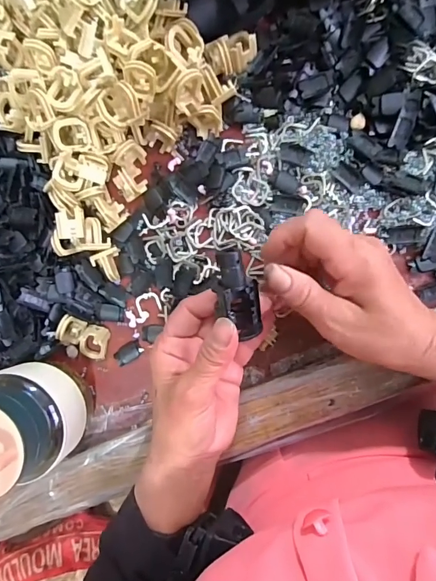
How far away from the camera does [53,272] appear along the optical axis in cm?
30.9

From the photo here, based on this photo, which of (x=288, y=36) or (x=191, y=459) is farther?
(x=288, y=36)

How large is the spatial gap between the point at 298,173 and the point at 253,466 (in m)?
0.239

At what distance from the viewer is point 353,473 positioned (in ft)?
0.943

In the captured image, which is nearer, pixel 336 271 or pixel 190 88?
pixel 336 271

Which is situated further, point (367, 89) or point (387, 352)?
point (367, 89)

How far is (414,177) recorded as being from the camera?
0.310 m

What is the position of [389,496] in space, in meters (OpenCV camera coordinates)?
(0.088, 0.107, 0.204)

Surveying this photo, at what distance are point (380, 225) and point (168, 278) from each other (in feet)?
0.539

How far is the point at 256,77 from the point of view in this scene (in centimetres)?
31.4

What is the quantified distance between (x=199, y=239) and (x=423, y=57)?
7.63 inches

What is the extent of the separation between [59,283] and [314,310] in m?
0.193

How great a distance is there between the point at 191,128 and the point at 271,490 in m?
0.281

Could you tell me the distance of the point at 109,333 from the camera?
1.052ft

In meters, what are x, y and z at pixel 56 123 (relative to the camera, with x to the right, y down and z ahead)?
(-0.113, -0.114, 0.290)

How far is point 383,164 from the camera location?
316mm

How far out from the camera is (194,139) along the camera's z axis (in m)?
0.322

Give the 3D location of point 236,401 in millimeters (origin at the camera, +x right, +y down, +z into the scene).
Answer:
(13, 79, 281)

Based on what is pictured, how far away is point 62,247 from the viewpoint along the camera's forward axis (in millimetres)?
307

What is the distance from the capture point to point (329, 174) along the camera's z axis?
31.7 cm

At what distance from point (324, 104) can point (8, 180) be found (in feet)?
0.775
